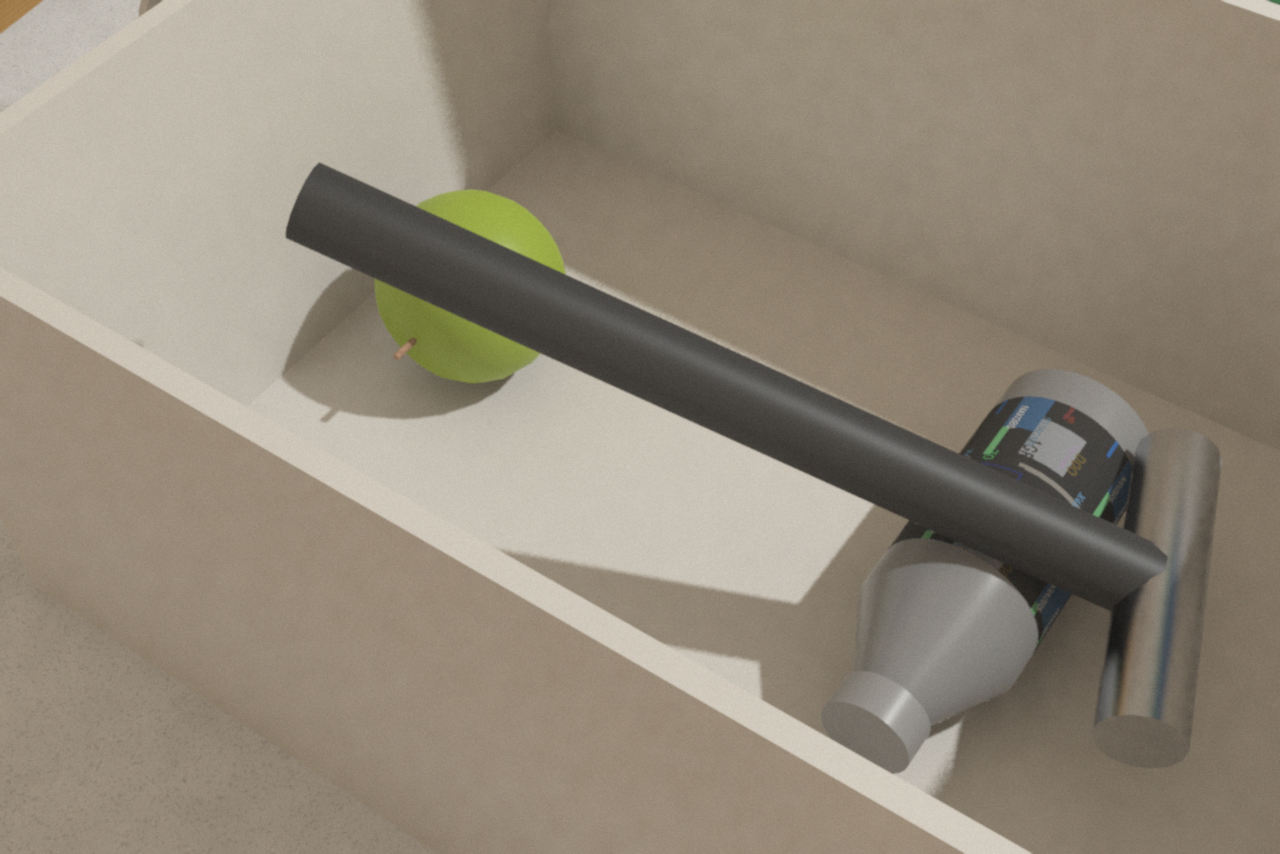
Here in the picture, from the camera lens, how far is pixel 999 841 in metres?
0.339

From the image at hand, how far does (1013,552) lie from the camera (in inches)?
20.23

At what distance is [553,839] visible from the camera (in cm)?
46.1

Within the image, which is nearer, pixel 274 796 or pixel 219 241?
pixel 274 796

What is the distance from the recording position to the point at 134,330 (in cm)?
57.0

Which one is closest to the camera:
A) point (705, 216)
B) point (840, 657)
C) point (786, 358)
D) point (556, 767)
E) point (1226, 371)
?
point (556, 767)

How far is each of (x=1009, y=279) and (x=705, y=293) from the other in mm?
117

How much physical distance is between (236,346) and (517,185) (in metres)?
0.155

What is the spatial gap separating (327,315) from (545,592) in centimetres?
30.7

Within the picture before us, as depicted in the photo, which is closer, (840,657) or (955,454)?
(955,454)

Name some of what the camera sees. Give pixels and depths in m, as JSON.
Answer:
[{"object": "hammer", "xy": [839, 447], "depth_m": 0.507}]

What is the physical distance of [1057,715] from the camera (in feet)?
1.806

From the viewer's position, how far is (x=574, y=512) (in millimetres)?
607

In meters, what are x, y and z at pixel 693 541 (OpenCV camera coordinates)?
(0.018, 0.040, 0.598)

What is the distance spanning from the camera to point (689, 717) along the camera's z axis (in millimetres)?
369

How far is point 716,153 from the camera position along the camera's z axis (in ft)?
2.279

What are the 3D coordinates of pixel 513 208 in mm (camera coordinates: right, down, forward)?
(-45, -78, 616)

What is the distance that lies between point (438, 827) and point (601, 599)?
0.345ft
